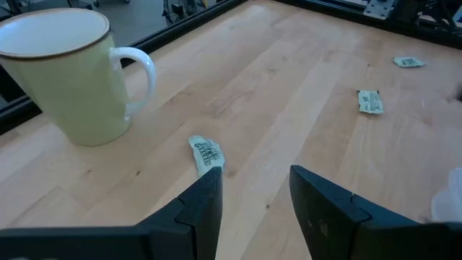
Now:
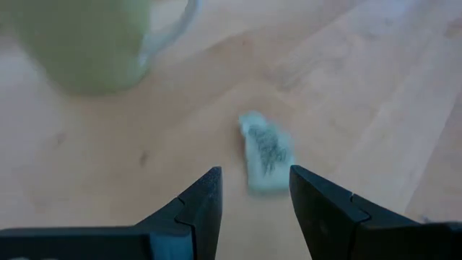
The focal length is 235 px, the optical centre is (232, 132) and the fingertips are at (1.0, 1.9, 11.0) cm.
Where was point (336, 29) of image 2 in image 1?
[249, 71]
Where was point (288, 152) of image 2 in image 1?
[219, 153]
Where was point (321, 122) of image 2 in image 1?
[240, 132]
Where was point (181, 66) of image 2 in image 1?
[151, 117]
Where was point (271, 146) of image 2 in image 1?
[208, 152]
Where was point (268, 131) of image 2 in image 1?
[205, 144]
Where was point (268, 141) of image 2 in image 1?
[206, 149]
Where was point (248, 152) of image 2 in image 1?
[196, 157]
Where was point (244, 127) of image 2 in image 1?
[191, 145]
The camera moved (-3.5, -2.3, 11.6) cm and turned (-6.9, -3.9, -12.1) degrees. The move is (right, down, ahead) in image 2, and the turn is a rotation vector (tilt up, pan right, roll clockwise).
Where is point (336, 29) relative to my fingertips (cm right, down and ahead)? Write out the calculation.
In image 1: (249, 71)
Lens distortion: small
Corrected for the turn = (249, 71) rotated by (6.9, 3.9, 12.1) degrees = (282, 46)
Parallax in x = 282 - 336 = -54 px
Pixels from centre = 282 - 232 = 50 px
Depth = (focal length · move right - pixels from centre · move ahead) / parallax = (235 · (-3.5) - 50 · 11.6) / (-54) = (-822.5 - 580) / (-54) = -1402.5 / (-54) = 26.0 cm
Right of the camera ≈ 11.6 cm
Down from the camera ≈ -11.5 cm
From the fingertips = (right, down, depth) - fingertips = (11.6, -11.5, 26.0) - (1.0, 1.9, 11.0) = (10.6, -13.4, 15.0) cm
Between the fingers? no
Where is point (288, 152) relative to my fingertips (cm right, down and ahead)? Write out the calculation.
In image 1: (219, 153)
Lens distortion: small
Corrected for the turn = (219, 153) rotated by (6.9, 3.9, 12.1) degrees = (234, 123)
Parallax in x = 234 - 288 = -54 px
Pixels from centre = 234 - 232 = 2 px
Depth = (focal length · move right - pixels from centre · move ahead) / parallax = (235 · (-3.5) - 2 · 11.6) / (-54) = (-822.5 - 23.2) / (-54) = -845.7 / (-54) = 15.7 cm
Right of the camera = (x - centre x) · depth / focal length = (288 - 232) · 15.7 / 235 = 3.7 cm
Down from the camera = (y - centre y) · depth / focal length = (152 - 132) · 15.7 / 235 = 1.3 cm
From the fingertips = (right, down, depth) - fingertips = (3.7, 1.3, 15.7) - (1.0, 1.9, 11.0) = (2.7, -0.6, 4.7) cm
Between the fingers? no
